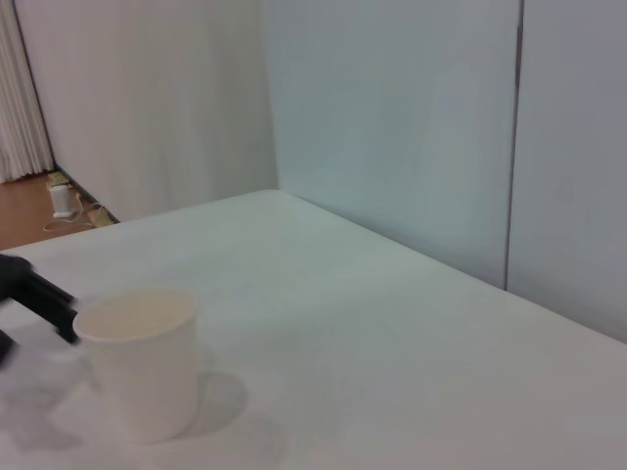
Report the depth value at the white curtain @ (20, 98).
A) 145 centimetres
B) 36 centimetres
C) 290 centimetres
D) 73 centimetres
C)
Which of these two is further from the camera: the surface at (128, 101), the pale panelled wall @ (392, 117)?
A) the surface at (128, 101)
B) the pale panelled wall @ (392, 117)
A)
Say which is more distant from the camera: the surface at (282, 358) or the surface at (166, 169).
A) the surface at (282, 358)
B) the surface at (166, 169)
B)
How far away does the surface at (361, 307) sit from the point where this was shot?
A) 17 centimetres
B) 51 centimetres
C) 29 centimetres
B)
What is the depth value of the surface at (28, 284)?
A) 41 centimetres
B) 71 centimetres
C) 123 centimetres
D) 24 centimetres
A)
Tell me the distance between the camera and the surface at (452, 167).
A) 25 centimetres
B) 56 centimetres
B)
